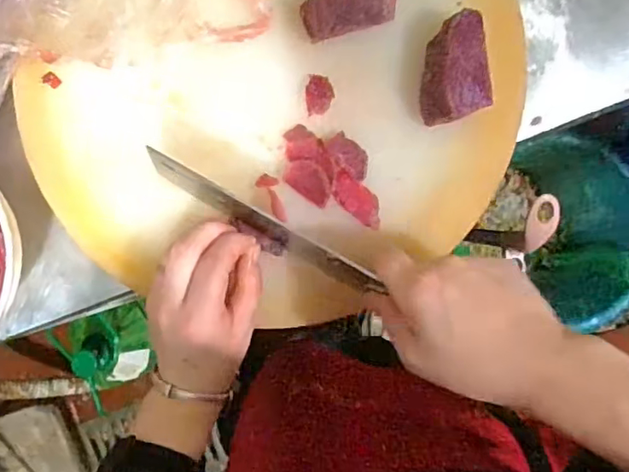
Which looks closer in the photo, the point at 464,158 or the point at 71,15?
the point at 71,15

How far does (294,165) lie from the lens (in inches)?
15.60

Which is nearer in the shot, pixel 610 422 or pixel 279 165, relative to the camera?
pixel 610 422

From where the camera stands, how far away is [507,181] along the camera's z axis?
3.687 feet

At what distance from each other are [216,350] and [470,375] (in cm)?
15.0

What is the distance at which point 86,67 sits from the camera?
0.38 meters

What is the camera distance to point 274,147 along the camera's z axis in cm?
40.1

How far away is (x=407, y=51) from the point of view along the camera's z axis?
39.5 cm

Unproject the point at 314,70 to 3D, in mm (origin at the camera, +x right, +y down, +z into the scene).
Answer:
(-1, -120, 399)

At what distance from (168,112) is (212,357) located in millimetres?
175

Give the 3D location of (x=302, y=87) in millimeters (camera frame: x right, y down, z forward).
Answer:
(-10, -107, 399)

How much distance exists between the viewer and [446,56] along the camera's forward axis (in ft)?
1.21

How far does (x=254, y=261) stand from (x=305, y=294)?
0.06 meters

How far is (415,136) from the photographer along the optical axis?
1.326 ft

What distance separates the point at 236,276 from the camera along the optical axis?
37.2 centimetres

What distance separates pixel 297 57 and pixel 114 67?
0.13 meters

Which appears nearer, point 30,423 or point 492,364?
point 492,364

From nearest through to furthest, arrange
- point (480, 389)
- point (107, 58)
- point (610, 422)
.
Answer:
point (610, 422), point (480, 389), point (107, 58)

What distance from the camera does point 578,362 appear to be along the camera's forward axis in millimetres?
303

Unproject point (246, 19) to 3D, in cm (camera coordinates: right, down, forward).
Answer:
(-5.0, -15.6, 39.1)

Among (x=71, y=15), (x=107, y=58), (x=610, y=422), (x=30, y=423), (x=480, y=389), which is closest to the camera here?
(x=610, y=422)

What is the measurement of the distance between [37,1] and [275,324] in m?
0.27

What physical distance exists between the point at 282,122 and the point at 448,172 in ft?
0.40
